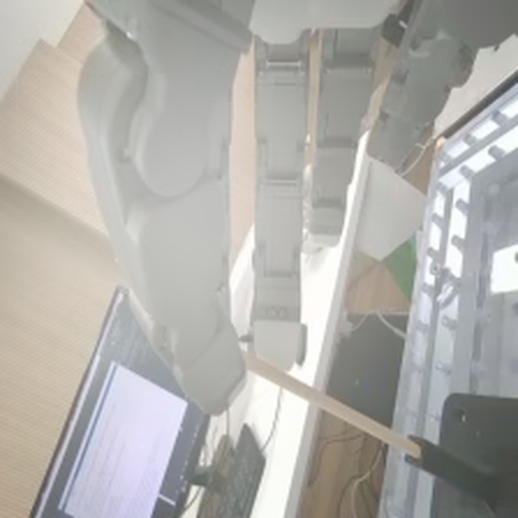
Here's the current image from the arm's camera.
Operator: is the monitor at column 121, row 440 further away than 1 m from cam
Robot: No
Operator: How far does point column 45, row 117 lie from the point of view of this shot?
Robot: ~2.33 m
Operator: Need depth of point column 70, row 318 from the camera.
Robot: ~2.30 m
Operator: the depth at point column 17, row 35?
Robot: ~2.35 m
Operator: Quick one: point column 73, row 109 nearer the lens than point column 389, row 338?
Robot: No
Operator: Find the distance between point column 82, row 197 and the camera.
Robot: ~2.31 m
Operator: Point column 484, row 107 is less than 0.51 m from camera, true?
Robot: Yes
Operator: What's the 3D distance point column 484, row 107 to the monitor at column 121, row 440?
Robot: ~0.86 m
